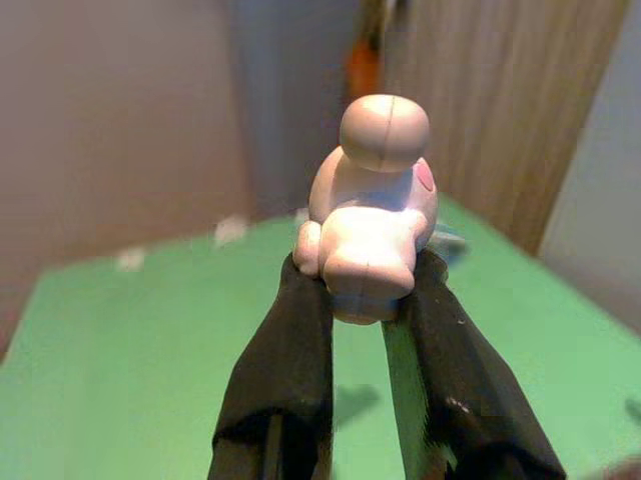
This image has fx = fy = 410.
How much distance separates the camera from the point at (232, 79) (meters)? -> 0.90 meters
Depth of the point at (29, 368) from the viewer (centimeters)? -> 37 centimeters
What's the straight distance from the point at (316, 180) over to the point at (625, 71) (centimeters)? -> 47 centimeters
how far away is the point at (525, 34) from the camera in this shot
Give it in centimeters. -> 56 centimeters
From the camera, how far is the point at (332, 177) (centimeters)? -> 9 centimeters
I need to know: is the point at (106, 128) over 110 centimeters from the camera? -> no
